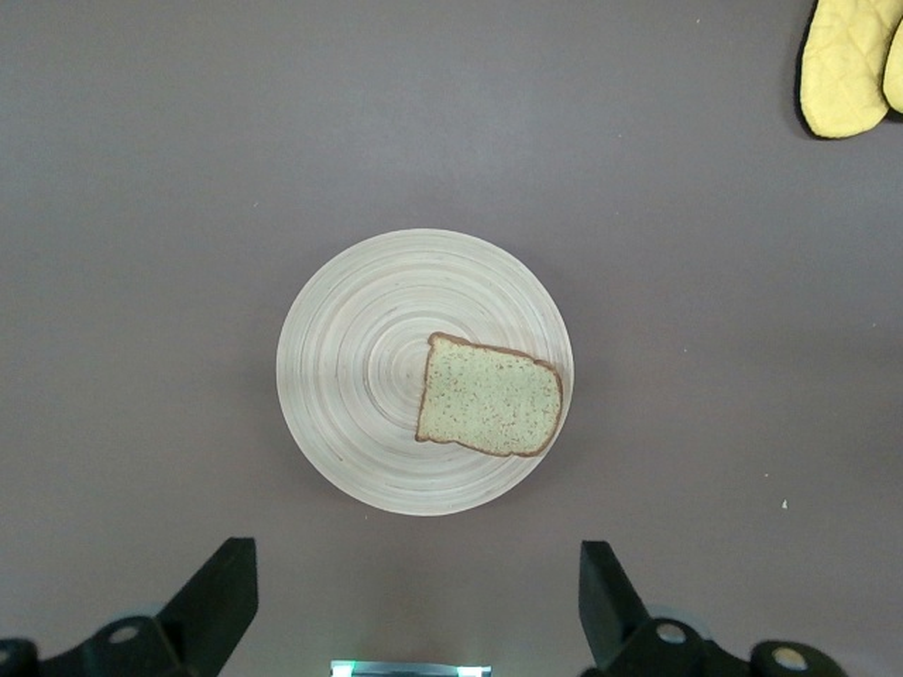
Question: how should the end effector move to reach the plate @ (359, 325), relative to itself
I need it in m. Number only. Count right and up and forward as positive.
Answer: [-0.089, 0.047, 0.398]

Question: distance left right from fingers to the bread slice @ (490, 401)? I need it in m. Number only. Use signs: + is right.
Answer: 0.044

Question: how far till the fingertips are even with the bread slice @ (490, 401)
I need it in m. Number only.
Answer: 0.384

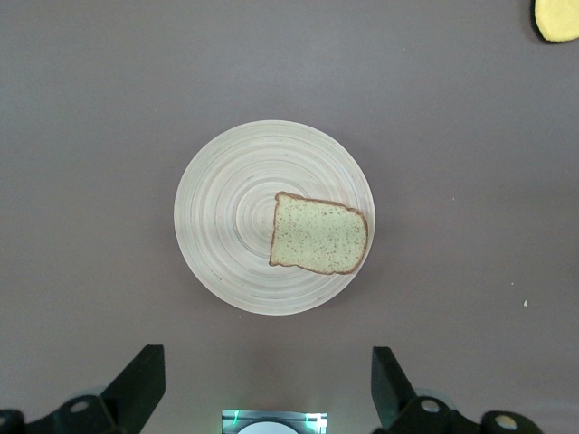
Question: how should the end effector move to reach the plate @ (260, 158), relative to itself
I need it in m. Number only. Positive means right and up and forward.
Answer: [-0.037, 0.122, 0.361]

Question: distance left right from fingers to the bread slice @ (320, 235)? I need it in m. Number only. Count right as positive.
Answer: 0.051

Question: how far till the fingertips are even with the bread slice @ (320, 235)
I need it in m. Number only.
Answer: 0.354

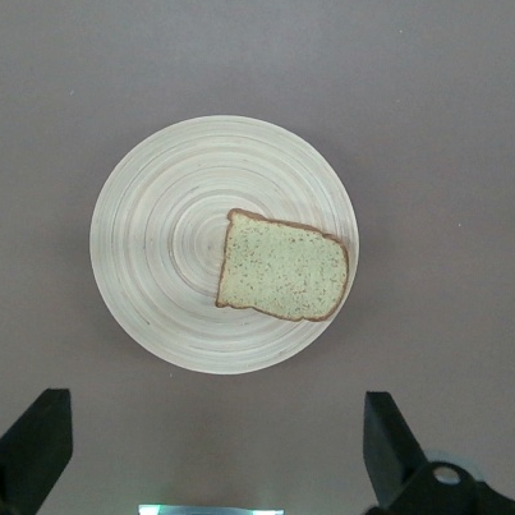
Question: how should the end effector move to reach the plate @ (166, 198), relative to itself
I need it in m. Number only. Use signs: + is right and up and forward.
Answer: [-0.086, 0.045, 0.398]

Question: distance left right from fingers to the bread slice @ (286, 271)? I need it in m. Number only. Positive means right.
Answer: 0.048

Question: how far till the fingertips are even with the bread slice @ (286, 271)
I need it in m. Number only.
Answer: 0.383

